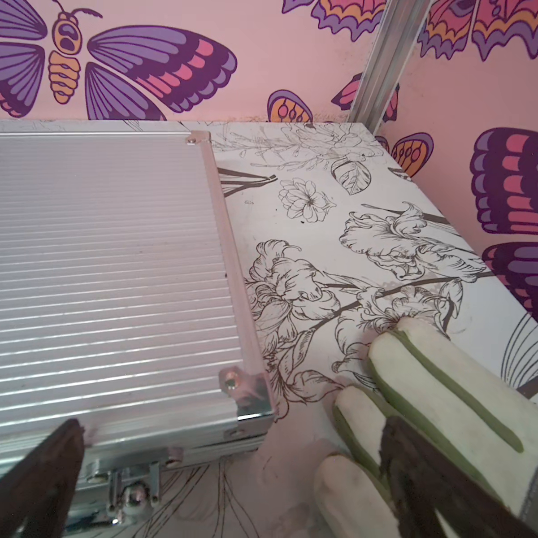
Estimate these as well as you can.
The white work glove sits 6 in from the gripper's fingertips.
